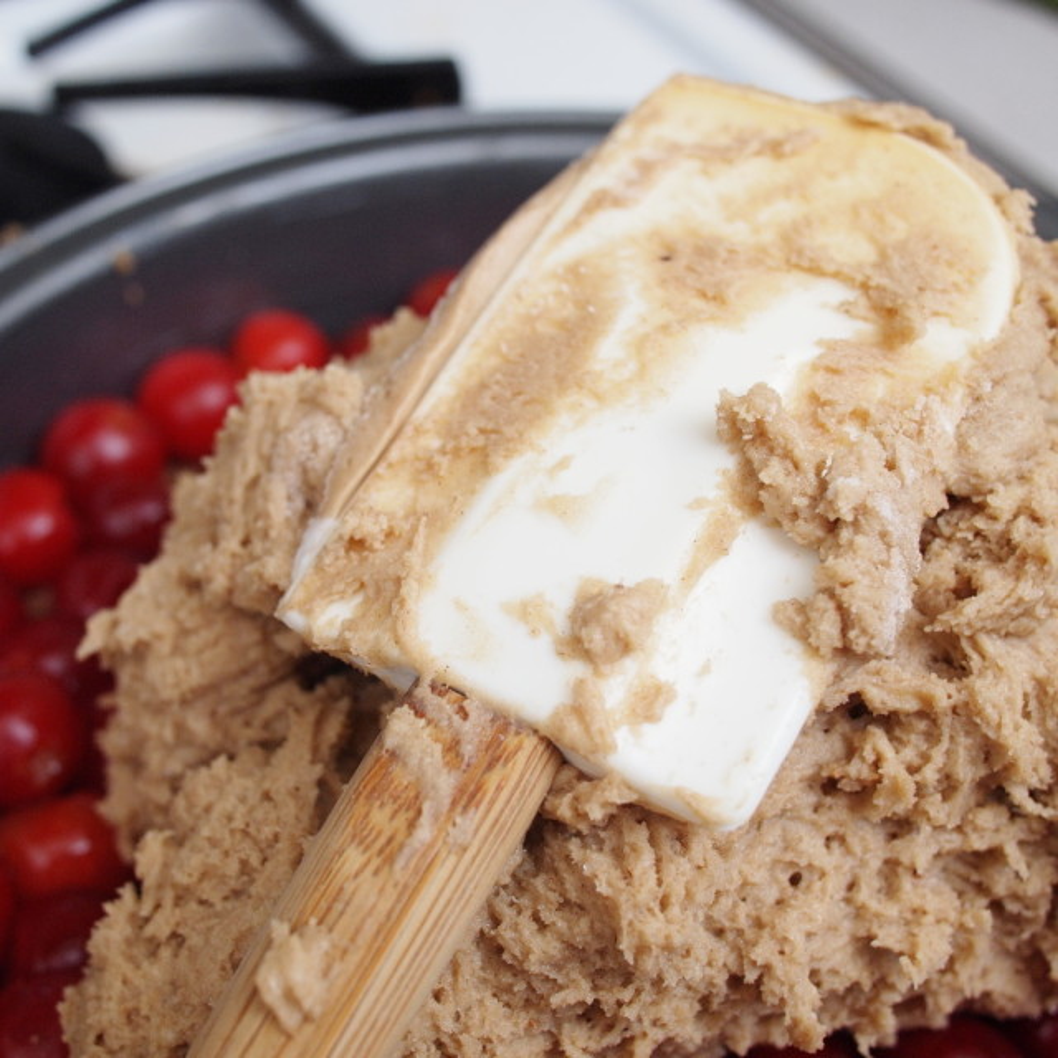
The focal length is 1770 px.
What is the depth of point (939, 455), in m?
0.201
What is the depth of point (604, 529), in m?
0.196
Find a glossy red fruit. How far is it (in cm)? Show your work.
Position in the image: (103, 443)
Edges: (42, 447), (164, 443)
Apparent size = √((164 - 42)² + (447 - 443)²) = 122 px
Physical size ≈ 2.1 cm
Depth = focal length × physical size / apparent size = 1770 × 2.1 / 122 = 30.5 cm
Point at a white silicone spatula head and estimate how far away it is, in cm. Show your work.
Position in the image: (625, 448)
Edges: (473, 693), (870, 124)
Apparent size = √((870 - 473)² + (693 - 124)²) = 694 px
Physical size ≈ 8.1 cm
Depth = focal length × physical size / apparent size = 1770 × 8.1 / 694 = 20.7 cm
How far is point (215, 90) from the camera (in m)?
0.377
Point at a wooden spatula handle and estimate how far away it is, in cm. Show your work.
Position in the image: (392, 881)
Edges: (263, 1057), (501, 719)
Apparent size = √((501 - 263)² + (1057 - 719)²) = 413 px
Physical size ≈ 4.3 cm
Depth = focal length × physical size / apparent size = 1770 × 4.3 / 413 = 18.4 cm
